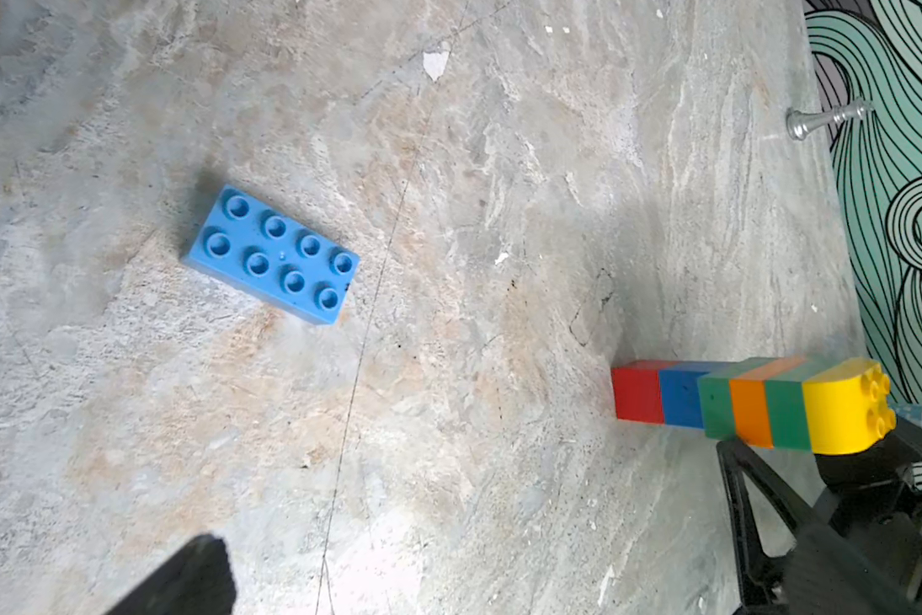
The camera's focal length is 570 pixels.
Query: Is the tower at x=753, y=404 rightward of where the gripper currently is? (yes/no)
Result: Yes.
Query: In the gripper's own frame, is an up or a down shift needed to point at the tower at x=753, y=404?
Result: Down.
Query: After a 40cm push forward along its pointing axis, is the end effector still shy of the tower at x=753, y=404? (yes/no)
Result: No.
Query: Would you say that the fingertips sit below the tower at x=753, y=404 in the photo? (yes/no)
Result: Yes.
